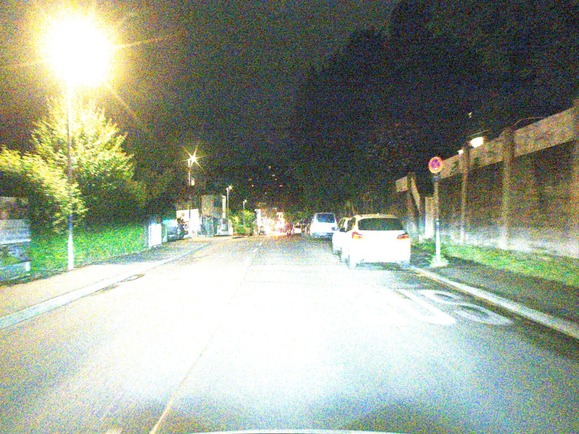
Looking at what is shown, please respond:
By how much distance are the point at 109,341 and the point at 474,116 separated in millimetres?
27091

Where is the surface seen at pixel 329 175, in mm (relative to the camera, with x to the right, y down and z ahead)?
(3445, -3377, 49940)

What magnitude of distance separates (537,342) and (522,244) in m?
7.90

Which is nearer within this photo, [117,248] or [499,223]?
[499,223]

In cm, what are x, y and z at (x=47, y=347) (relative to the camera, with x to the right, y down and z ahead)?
(-296, 152, 708)

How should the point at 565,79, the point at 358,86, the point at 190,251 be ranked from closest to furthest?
the point at 565,79
the point at 190,251
the point at 358,86

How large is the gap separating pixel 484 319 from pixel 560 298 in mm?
1735

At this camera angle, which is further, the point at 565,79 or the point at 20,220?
the point at 565,79

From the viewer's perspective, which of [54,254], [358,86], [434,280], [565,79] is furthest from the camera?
[358,86]

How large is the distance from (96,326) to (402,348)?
438 cm

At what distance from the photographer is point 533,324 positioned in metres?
8.30

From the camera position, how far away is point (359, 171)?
36.1 m

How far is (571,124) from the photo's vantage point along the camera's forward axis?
12331 millimetres

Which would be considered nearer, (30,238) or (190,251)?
(30,238)

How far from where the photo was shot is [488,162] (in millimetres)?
17406

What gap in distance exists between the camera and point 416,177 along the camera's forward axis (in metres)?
31.4

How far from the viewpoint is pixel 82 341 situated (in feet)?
24.1

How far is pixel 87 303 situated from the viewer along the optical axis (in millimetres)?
11050

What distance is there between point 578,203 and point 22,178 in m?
12.7

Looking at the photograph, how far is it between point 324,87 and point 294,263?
26.4 m

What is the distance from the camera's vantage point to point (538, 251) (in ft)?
44.6

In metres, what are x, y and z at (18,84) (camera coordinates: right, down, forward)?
(-11.56, -5.41, 24.60)

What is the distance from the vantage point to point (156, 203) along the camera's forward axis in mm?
32921
